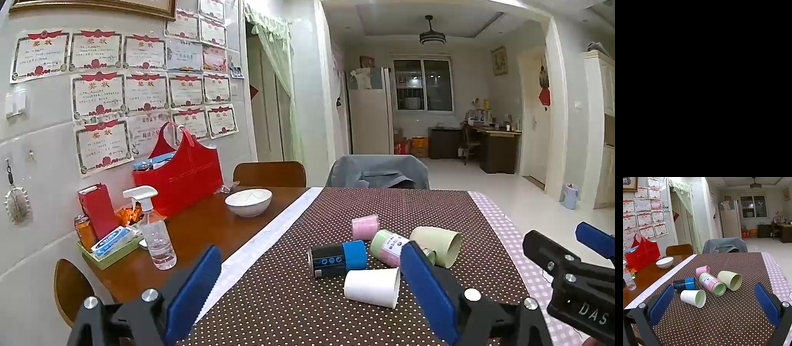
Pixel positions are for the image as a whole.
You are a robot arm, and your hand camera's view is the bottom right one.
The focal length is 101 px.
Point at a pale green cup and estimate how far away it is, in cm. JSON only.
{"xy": [730, 279], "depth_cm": 39.7}
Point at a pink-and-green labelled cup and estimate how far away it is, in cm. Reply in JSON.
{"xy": [712, 283], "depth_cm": 39.9}
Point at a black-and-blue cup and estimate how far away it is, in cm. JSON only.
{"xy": [684, 283], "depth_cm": 43.6}
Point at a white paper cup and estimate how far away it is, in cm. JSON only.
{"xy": [694, 297], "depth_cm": 33.1}
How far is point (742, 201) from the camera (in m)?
4.30
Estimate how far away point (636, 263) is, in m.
0.78
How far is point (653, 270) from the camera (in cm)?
74.9
